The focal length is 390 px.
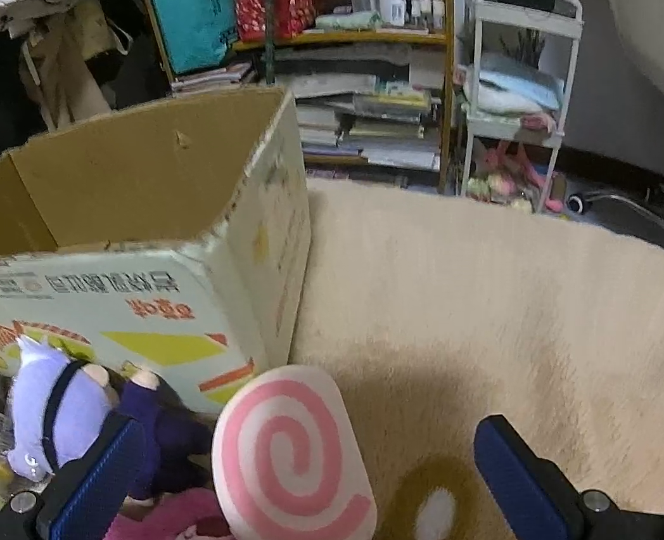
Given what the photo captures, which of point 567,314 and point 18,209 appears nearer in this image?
point 567,314

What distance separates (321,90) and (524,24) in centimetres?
49.8

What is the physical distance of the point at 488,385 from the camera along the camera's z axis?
18.8 cm

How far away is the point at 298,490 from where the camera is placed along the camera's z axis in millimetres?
114

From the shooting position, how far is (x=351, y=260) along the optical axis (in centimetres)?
26.1

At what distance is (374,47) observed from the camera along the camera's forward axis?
0.799 metres

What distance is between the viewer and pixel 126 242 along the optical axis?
11.37 inches

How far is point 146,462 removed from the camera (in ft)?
0.437

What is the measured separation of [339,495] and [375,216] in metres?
0.216

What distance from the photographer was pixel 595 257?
0.251m

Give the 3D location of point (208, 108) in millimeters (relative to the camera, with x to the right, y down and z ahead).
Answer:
(-73, -100, 215)

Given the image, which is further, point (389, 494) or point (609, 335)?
point (609, 335)

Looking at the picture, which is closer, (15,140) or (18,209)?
(18,209)

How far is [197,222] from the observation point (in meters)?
0.272

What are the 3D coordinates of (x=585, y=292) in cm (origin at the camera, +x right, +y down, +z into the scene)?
(17.3, 1.1, 22.6)

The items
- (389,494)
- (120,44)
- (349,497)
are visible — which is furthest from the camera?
(120,44)

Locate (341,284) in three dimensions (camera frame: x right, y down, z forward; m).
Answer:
(0.006, 0.009, 0.246)

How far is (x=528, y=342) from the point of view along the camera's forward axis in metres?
0.203

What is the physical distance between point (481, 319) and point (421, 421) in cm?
7.5

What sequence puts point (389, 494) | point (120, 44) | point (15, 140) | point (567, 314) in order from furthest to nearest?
point (120, 44)
point (15, 140)
point (567, 314)
point (389, 494)

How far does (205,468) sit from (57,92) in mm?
1044

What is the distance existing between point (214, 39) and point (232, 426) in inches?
34.71

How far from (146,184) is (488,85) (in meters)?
0.653
